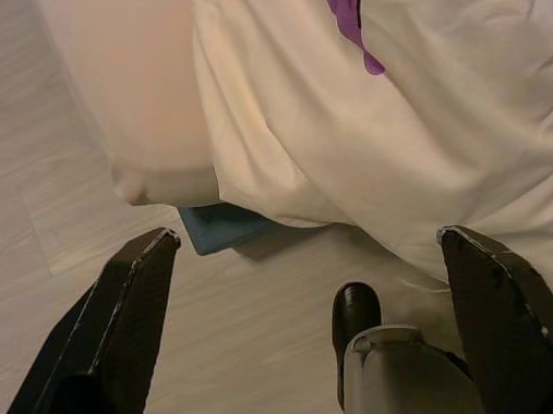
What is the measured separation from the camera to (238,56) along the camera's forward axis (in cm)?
26.3

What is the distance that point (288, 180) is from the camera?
0.252 metres

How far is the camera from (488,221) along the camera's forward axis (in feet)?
0.626

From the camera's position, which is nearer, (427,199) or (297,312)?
(427,199)

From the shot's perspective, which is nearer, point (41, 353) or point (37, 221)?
point (41, 353)

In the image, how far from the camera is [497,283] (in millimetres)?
86

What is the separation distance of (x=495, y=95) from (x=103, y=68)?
29.2 centimetres

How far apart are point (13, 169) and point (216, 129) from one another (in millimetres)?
665

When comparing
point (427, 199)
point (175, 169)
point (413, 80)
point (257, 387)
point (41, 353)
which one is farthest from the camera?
point (257, 387)

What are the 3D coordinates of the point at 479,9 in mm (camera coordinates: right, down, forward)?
(58, -57, 128)

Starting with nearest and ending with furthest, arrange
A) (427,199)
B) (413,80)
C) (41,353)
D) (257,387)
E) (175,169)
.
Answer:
(41,353), (413,80), (427,199), (175,169), (257,387)

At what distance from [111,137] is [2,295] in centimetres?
56.8

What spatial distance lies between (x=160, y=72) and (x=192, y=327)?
511 mm

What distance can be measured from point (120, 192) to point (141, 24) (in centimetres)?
13.7

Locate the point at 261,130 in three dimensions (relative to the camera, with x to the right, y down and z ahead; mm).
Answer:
(-9, -44, 259)

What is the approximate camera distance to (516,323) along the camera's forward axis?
7.9 cm

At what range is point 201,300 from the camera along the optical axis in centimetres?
74.9

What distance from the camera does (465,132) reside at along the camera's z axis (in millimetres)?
157

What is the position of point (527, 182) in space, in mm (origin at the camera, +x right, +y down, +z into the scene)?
(96, -9, 172)

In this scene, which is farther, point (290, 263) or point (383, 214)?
point (290, 263)

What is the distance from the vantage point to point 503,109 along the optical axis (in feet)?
0.482

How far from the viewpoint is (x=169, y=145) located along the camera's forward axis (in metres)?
0.348

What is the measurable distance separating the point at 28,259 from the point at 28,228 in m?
0.054
